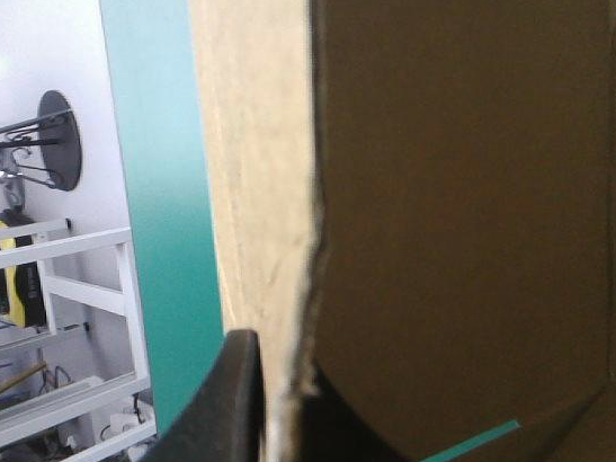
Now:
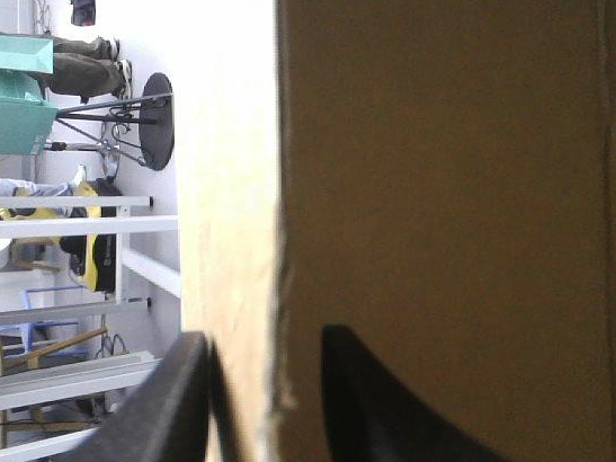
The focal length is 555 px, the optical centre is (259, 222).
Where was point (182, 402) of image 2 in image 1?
on the gripper
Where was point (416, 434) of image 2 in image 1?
on the gripper
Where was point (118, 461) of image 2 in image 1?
on the gripper
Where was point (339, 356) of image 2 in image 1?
on the gripper
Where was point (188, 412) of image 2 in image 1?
on the gripper
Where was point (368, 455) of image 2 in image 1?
on the gripper
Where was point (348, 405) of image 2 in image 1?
on the gripper
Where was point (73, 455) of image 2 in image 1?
on the gripper
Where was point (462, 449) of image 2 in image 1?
on the gripper
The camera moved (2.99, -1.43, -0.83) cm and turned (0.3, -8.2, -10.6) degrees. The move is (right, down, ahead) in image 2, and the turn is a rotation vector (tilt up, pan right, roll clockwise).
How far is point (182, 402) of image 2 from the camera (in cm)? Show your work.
In image 1: it moves with the camera, so can't triangulate
Depth by eye ≈ 9.0 cm
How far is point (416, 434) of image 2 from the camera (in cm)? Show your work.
In image 1: it moves with the camera, so can't triangulate
Depth by eye ≈ 7.6 cm
